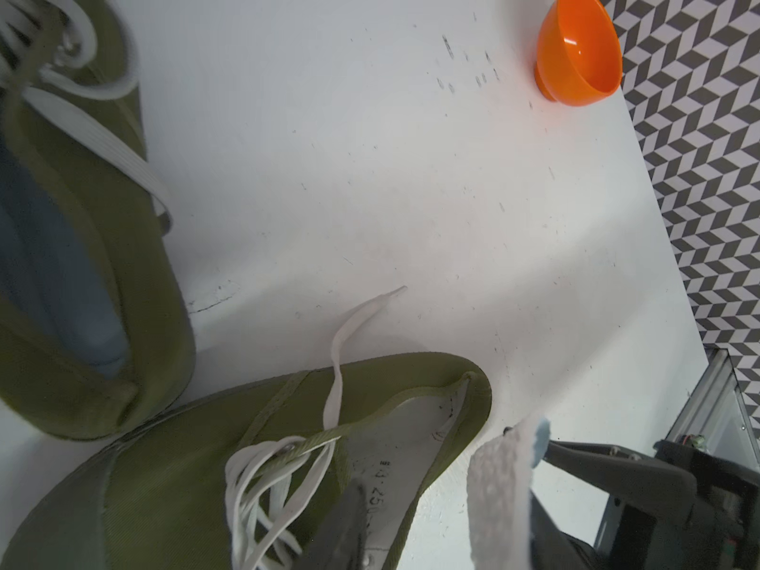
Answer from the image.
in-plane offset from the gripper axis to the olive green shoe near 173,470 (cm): left 12.2 and down 6.2
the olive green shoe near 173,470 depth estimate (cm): 16.5
